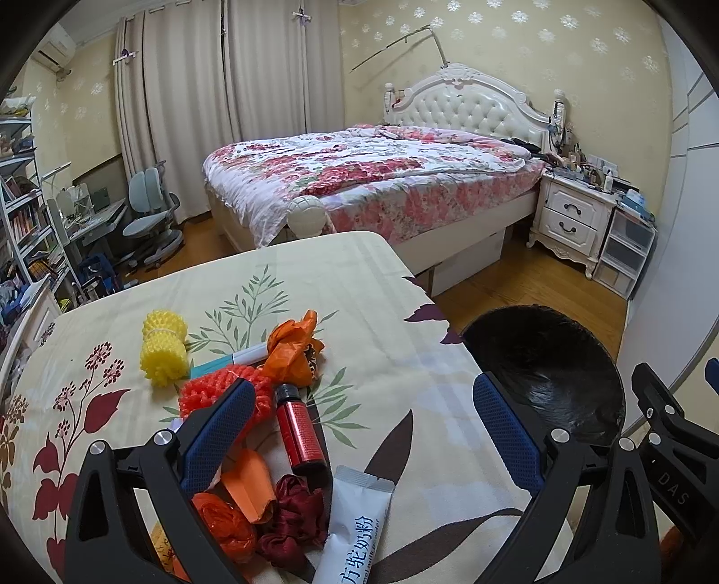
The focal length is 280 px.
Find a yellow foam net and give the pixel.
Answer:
(162,347)

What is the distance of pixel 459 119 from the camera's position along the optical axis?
1888mm

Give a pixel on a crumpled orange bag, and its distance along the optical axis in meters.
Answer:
[292,346], 0.211 meters

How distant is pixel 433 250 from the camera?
100.3 cm

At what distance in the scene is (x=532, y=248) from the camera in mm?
1631

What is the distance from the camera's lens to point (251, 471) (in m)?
0.140

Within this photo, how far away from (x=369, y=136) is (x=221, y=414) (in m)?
2.264

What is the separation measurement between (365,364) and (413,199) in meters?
0.698

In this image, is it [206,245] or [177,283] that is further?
[206,245]

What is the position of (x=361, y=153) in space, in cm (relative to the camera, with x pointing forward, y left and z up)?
(102.8, -0.2, 61.5)

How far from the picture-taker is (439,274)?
1.202 meters

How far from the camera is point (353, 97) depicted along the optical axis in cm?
267.6

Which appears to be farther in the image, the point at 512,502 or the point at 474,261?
the point at 474,261

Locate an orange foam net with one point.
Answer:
(210, 395)

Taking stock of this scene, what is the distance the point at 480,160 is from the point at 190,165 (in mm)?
2509

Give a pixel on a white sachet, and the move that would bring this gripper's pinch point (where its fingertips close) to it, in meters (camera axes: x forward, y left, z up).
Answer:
[354,529], offset (-0.017, 0.003, -0.091)

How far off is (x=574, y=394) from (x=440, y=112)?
2532 millimetres

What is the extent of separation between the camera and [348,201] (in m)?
0.678

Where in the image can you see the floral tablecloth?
(369,314)

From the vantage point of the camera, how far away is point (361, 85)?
2580 millimetres

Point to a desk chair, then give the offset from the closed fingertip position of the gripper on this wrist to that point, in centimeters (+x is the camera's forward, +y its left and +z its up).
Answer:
(152, 215), offset (163.3, 177.1, 76.5)

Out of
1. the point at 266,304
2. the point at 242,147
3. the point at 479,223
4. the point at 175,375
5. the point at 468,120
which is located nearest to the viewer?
the point at 175,375

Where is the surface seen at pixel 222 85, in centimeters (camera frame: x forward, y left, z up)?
(178.4, 134.2, 209.3)
